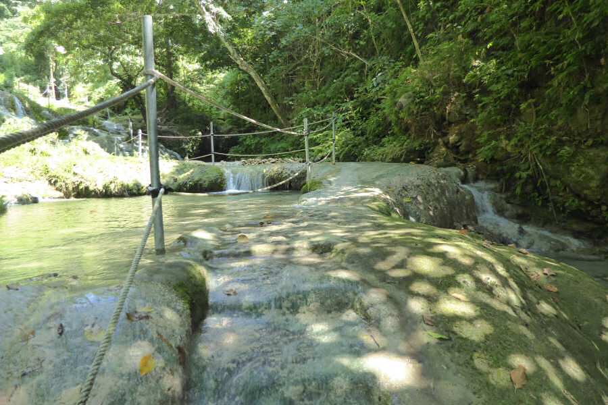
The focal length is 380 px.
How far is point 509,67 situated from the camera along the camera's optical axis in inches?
234

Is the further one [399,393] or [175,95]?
[175,95]

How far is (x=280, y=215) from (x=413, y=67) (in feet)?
22.3

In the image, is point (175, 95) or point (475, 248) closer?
point (475, 248)

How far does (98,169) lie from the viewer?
9.09 m

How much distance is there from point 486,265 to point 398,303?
26.1 inches

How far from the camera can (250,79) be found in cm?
1653

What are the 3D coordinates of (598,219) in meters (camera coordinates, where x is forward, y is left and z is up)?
(5.50, -4.31, -0.24)

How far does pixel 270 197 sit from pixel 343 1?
726 cm

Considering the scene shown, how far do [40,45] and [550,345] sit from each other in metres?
19.9

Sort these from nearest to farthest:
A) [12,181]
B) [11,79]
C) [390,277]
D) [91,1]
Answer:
[390,277] → [12,181] → [91,1] → [11,79]

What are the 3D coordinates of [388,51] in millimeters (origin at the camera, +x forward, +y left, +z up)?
(11172, -2503, 4493)

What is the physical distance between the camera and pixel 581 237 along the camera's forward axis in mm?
5676

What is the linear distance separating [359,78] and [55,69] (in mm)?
27721

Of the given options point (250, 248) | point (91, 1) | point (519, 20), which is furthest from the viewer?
point (91, 1)

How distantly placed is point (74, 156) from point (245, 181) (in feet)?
14.3

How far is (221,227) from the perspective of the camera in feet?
11.5

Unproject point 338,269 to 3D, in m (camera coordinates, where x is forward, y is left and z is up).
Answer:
(2.21, -0.20, -0.40)

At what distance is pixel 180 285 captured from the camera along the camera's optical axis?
188 cm

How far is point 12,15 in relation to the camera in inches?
1187

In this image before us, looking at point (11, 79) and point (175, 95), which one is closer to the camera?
point (175, 95)

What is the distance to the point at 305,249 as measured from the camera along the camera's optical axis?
2611 mm

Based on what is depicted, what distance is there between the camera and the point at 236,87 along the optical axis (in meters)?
17.4
